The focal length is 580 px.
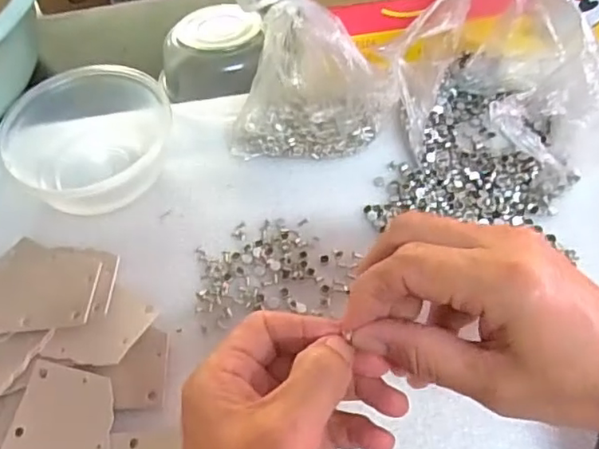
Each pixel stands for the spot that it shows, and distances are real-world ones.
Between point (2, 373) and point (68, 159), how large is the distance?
0.158m

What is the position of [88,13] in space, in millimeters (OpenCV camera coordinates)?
(-200, -199, 540)

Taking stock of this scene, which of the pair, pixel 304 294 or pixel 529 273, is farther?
pixel 304 294

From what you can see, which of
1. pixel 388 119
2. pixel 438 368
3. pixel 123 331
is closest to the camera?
pixel 438 368

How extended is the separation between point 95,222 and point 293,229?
0.131m

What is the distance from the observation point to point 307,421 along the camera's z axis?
0.220 meters

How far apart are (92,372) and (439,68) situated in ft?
0.893

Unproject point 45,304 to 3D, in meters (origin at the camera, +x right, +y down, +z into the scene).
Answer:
(-0.143, 0.045, 0.328)

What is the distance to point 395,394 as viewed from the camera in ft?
0.866

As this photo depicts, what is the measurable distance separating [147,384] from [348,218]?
0.158m

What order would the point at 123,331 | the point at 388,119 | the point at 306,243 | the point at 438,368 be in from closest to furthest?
the point at 438,368 → the point at 123,331 → the point at 306,243 → the point at 388,119

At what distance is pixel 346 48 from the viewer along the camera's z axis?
342 mm

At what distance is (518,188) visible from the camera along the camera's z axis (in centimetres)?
37.7

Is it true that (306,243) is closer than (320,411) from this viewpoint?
No

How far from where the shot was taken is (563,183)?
378 millimetres

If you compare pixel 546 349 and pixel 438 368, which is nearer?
pixel 546 349

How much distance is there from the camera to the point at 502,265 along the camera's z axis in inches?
8.54

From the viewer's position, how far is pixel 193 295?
0.348 meters

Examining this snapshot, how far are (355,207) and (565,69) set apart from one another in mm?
147

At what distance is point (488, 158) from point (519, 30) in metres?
0.087

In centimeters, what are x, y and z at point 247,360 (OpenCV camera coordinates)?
(-2.3, 5.9, 25.5)

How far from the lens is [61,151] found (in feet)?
1.323

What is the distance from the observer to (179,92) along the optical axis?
0.446 metres
